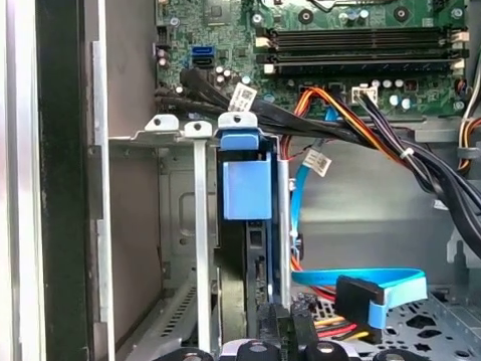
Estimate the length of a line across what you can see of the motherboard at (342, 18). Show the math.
True size ≈ 24.4 cm
Opposite edges: (157, 18), (464, 18)
Apparent size = 464 − 157 = 307 px
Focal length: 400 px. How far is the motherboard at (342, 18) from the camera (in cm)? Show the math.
Depth = focal length × true size / apparent size = 400 × 24.4 / 307 = 31.8 cm
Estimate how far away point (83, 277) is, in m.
0.16
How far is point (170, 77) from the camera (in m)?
0.32
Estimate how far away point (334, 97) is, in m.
0.27
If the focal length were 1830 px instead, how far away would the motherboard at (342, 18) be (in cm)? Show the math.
Depth = focal length × true size / apparent size = 1830 × 24.4 / 307 = 145.4 cm
